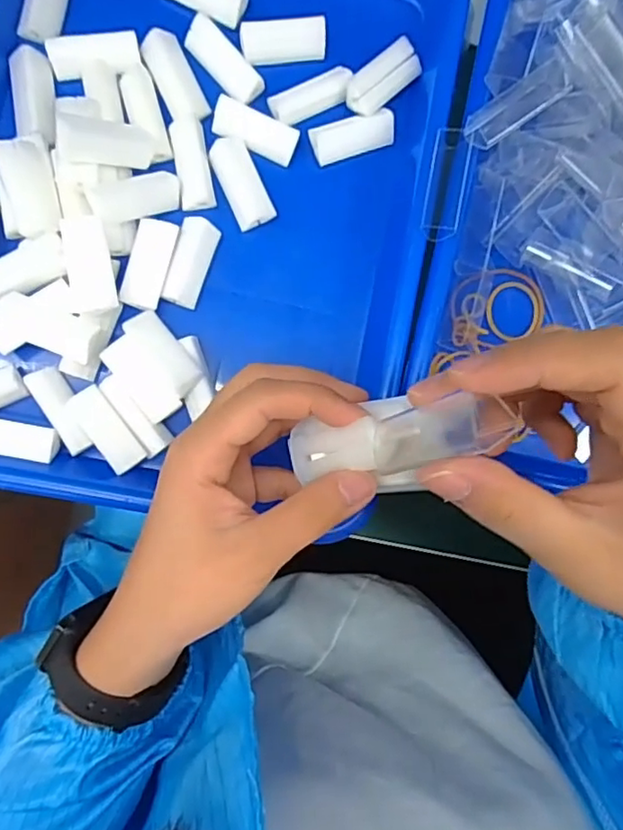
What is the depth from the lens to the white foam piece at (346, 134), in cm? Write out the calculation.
Opposite edges: (312, 150), (394, 124)
Real size across the line of sight ≈ 4.8 cm
Apparent size = √((394 - 312)² + (150 - 124)²) = 86 px
Focal length ≈ 590 px
Depth = focal length · real size / apparent size = 590 · 4.8 / 86 = 32.9 cm
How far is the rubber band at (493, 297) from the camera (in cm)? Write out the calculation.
Opposite edges: (509, 280), (509, 340)
Real size across the line of sight ≈ 3.5 cm
Apparent size = 340 - 280 = 60 px
Depth = focal length · real size / apparent size = 590 · 3.5 / 60 = 34.4 cm
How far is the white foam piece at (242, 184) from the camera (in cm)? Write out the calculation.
Opposite edges: (220, 138), (260, 225)
Real size across the line of sight ≈ 5.3 cm
Apparent size = √((260 - 220)² + (225 - 138)²) = 96 px
Depth = focal length · real size / apparent size = 590 · 5.3 / 96 = 32.6 cm
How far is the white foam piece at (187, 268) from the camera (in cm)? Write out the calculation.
Opposite edges: (204, 217), (174, 304)
Real size across the line of sight ≈ 4.9 cm
Apparent size = √((204 - 174)² + (304 - 217)²) = 92 px
Depth = focal length · real size / apparent size = 590 · 4.9 / 92 = 31.4 cm
